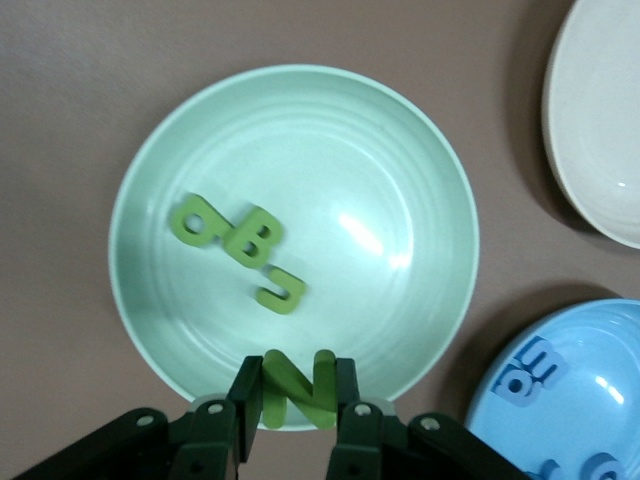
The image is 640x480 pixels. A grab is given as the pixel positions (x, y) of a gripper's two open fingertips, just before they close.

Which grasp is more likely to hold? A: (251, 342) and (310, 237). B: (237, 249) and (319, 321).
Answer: A

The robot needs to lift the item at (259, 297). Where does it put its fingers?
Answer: [[260, 332], [301, 247]]

